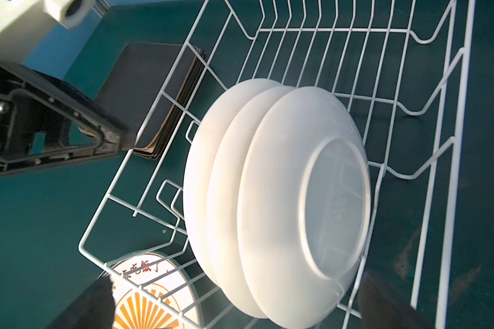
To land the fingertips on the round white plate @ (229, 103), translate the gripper 0 in to the left, 0 in up and 6 in forward.
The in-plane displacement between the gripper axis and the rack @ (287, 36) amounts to 4 in to the right and 1 in up.
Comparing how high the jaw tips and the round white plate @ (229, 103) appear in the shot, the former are lower.
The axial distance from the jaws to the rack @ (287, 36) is 17 in.
